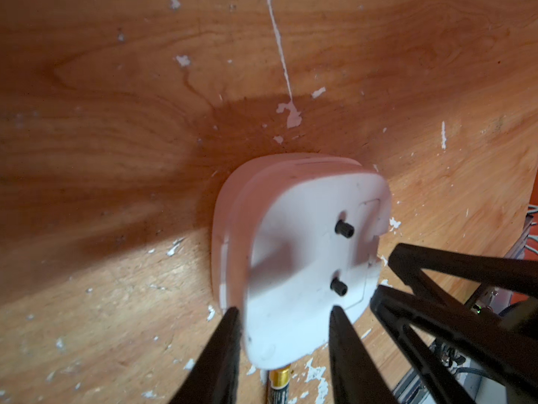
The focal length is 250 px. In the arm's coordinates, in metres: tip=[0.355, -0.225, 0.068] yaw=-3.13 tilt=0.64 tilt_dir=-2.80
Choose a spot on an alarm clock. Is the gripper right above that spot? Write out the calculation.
Alarm clock: at (294, 233)
Going straight down, the gripper lands at: (273, 306)
Error right in the image ≈ 0.010 m
Error up in the image ≈ 0.027 m
Image right, in the arm's axes = (cos(yaw), sin(yaw)) = (cos(-3.13), sin(-3.13)) = (-1.000, -0.012)
Image up, in the arm's axes = (-sin(yaw), cos(yaw)) = (0.012, -1.000)
Move = error right × image right + error up × image up = 0.010 × (-1.000, -0.012) + 0.027 × (0.012, -1.000) = (-0.010, -0.027) m
Goal = tip + move = (0.355, -0.225) + (-0.010, -0.027) = (0.345, -0.252) m
Length of the move = √((-0.010)² + (-0.027)²) = 0.029 m
Lined up (within 0.02 m)? 0.029 ≥ 0.02, so no
